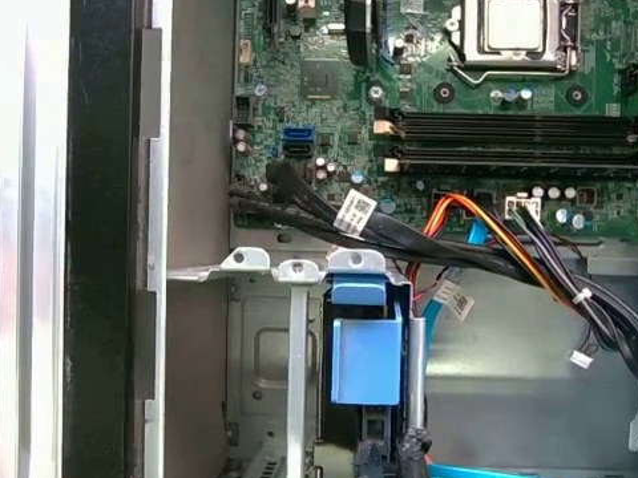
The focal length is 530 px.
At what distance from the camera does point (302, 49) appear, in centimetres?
30.5
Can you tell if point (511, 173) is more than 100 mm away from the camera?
yes
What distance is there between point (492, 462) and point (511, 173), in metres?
0.173
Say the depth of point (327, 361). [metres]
0.165
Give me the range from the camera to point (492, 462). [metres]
0.305
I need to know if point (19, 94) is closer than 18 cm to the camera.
no
